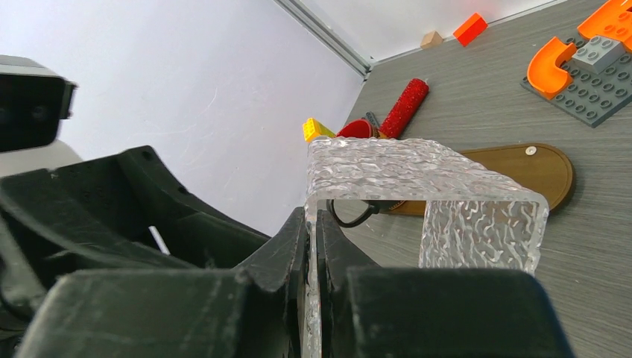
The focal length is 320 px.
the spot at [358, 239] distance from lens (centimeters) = 57.7
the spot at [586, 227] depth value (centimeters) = 31.8
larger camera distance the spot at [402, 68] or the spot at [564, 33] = spot at [402, 68]
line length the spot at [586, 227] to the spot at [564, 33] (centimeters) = 28.8
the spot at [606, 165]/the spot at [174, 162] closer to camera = spot at [606, 165]
